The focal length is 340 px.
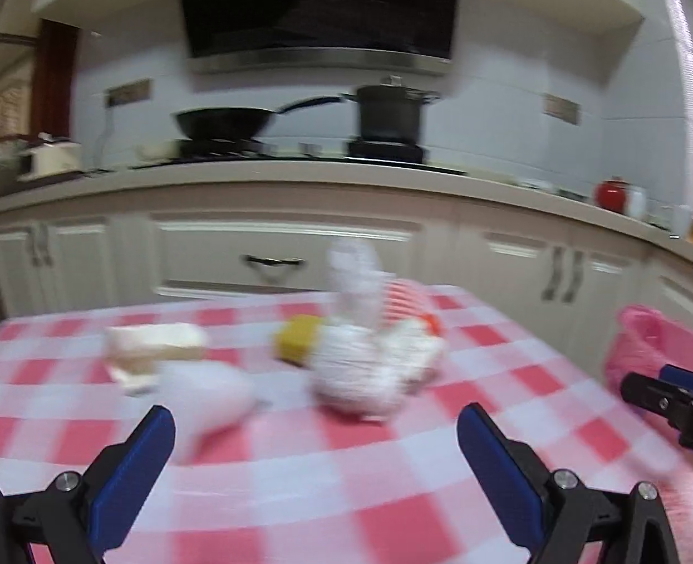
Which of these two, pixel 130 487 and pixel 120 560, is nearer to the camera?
pixel 130 487

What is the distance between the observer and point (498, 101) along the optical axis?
1072 millimetres

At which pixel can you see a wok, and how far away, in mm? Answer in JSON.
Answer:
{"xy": [229, 122], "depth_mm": 822}

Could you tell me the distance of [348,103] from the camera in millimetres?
1131

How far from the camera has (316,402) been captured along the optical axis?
0.948ft

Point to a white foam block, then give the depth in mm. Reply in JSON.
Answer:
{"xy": [207, 392], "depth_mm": 233}

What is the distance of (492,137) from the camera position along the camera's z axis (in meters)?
1.124

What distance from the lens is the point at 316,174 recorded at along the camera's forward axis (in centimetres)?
63.0

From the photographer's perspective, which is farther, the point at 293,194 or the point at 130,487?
the point at 293,194

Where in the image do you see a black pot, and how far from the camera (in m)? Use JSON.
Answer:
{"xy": [388, 113], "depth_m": 0.810}

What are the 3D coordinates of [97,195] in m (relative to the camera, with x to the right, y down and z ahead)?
(-0.608, -0.231, 0.672)

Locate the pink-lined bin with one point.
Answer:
(652,347)

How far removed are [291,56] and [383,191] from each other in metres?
0.736

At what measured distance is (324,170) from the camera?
0.627m

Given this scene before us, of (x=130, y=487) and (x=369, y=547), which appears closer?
(x=130, y=487)

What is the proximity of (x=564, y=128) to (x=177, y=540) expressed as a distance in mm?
1563

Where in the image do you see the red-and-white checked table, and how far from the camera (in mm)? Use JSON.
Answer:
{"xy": [296, 509], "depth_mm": 181}

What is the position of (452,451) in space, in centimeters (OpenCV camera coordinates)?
(8.7, 13.1, 24.0)

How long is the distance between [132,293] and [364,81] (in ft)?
3.344

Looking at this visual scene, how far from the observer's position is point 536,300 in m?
0.718

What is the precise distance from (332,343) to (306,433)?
0.251ft

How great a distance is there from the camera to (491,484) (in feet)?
0.274
